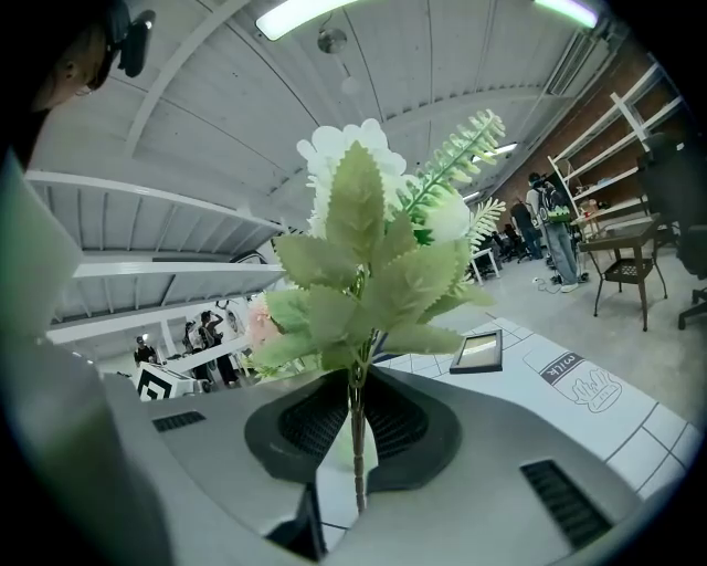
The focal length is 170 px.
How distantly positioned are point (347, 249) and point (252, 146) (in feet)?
7.253

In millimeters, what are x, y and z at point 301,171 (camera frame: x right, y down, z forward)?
(-770, -1549, 2001)

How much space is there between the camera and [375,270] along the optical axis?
0.089 metres

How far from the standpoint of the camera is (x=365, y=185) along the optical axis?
0.259 ft

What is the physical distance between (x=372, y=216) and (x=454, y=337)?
8.9 cm

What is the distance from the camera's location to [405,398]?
0.064m

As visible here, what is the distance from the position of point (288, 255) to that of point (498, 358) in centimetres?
42.3

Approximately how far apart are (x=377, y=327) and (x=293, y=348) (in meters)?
0.055

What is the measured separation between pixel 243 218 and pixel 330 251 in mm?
1347

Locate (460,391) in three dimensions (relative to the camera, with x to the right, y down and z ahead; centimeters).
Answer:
(4.8, 5.0, 6.2)

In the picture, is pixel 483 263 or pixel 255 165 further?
pixel 483 263

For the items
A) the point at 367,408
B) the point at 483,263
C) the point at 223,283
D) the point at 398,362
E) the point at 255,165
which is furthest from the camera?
the point at 483,263

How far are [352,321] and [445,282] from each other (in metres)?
0.052

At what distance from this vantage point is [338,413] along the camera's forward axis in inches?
3.47

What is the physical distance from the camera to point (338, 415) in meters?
0.088

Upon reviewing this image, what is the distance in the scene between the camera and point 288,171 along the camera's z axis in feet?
6.348

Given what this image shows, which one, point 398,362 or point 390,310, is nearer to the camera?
point 390,310

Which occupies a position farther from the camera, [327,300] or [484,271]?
[484,271]

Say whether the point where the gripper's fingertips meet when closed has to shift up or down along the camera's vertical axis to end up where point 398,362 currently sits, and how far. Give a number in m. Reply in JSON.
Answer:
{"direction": "down", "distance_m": 0.196}

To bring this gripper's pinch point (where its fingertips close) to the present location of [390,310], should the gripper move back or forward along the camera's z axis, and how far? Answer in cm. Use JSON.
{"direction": "back", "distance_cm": 2.1}

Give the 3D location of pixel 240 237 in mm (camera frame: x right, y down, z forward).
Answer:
(-1023, -409, 1269)

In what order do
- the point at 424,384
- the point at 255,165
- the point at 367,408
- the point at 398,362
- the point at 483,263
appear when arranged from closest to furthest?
1. the point at 424,384
2. the point at 367,408
3. the point at 398,362
4. the point at 255,165
5. the point at 483,263

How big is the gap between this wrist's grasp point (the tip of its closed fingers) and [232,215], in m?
1.314

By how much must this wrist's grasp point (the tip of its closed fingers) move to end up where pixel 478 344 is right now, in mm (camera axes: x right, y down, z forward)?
(319, 102, 251)

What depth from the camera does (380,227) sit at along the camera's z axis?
85mm

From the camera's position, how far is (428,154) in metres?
2.473

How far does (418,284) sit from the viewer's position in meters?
0.081
